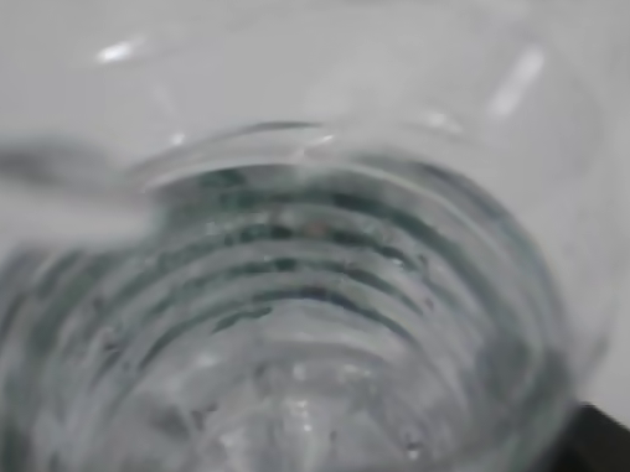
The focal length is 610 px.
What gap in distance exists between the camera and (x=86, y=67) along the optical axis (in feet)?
0.994

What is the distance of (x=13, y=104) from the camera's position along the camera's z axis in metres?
0.279

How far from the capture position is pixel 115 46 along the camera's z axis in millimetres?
317

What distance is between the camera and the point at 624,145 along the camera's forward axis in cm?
23.6

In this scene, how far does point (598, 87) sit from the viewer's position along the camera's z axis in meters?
0.270

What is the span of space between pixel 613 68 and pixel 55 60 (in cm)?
26.9

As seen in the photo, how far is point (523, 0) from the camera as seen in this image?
344 millimetres

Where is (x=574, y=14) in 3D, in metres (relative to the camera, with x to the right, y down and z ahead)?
(0.139, -0.119, 0.329)

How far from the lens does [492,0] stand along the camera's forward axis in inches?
13.65

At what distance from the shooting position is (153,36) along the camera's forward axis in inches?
12.76

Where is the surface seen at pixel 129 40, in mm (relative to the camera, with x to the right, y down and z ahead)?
(-98, -104, 322)

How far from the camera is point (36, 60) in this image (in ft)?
1.007

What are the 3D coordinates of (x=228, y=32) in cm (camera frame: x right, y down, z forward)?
(-4.7, -11.0, 32.9)
